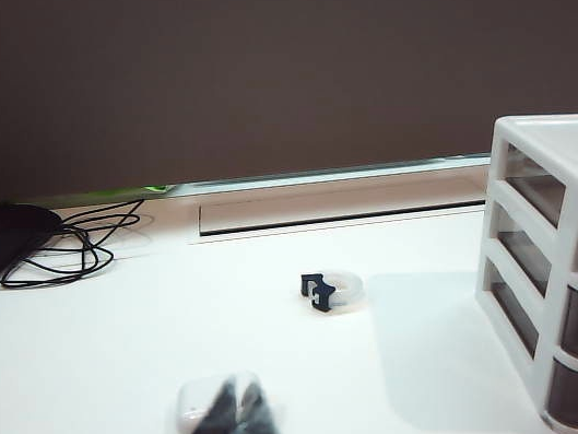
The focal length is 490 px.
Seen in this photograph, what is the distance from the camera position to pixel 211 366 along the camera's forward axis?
1.236 feet

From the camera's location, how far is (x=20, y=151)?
62.7 centimetres

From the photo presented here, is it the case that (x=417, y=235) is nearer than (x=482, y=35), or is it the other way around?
(x=417, y=235)

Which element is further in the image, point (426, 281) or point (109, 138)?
point (109, 138)

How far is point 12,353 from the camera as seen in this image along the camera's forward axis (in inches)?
15.85

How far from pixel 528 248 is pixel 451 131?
0.391 m

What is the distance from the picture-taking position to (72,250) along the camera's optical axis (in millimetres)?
559

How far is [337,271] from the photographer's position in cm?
48.0

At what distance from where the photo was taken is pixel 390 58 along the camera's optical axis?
25.50 inches

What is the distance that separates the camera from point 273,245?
1.814ft

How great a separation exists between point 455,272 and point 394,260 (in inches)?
2.34

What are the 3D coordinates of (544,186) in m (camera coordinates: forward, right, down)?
(0.322, 0.166, -0.020)

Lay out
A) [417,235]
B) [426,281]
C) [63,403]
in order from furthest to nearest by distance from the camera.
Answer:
[417,235] > [426,281] > [63,403]

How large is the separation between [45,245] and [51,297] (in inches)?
4.86

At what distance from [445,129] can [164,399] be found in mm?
535

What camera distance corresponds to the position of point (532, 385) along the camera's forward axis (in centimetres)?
33.2

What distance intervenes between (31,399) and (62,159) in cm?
36.7

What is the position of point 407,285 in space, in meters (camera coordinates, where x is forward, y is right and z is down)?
(0.465, 0.110, 0.064)

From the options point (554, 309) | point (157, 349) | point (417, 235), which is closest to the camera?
point (554, 309)

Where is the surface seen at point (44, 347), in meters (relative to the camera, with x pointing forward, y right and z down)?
(0.408, -0.199, 0.105)

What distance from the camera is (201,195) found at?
70.1 cm

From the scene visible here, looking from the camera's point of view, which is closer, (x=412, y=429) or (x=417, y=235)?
(x=412, y=429)

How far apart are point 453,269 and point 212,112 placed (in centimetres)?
35.7
